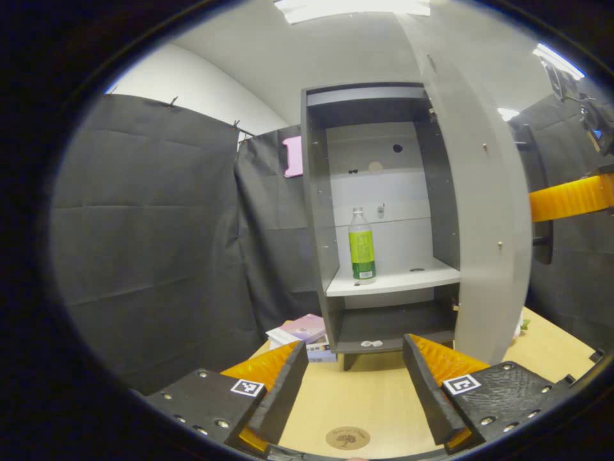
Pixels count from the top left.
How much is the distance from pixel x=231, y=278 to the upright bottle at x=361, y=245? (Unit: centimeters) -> 83.4 cm
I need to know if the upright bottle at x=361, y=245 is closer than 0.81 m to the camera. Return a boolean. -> true
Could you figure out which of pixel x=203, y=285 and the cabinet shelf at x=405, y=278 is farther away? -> pixel x=203, y=285
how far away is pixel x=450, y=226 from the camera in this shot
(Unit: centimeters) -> 46.1 cm
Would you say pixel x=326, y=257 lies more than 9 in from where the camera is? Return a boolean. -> true
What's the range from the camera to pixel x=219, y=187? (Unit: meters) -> 1.109 m
